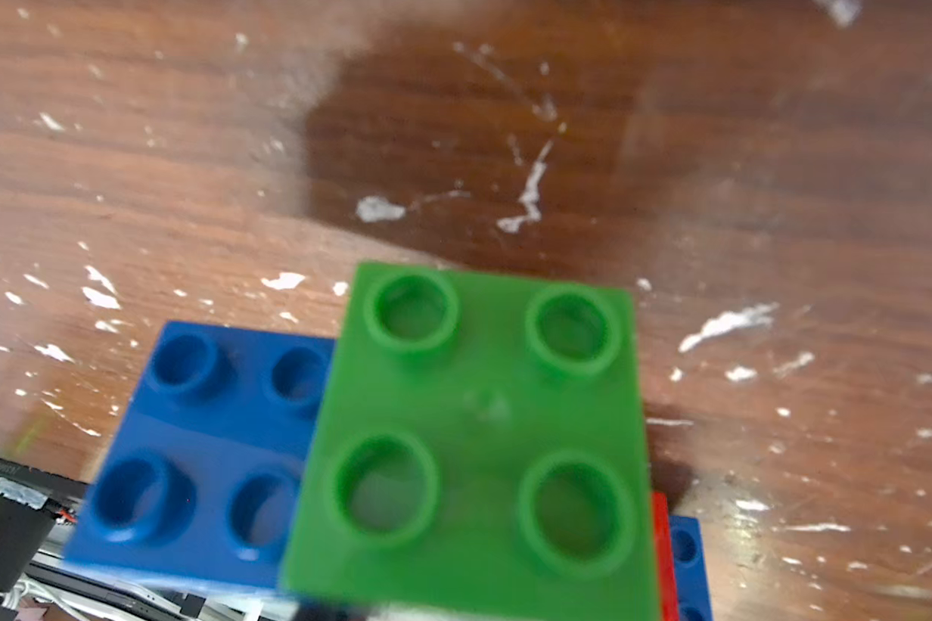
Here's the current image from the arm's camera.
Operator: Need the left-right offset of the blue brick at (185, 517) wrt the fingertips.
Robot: Left 3.0 cm
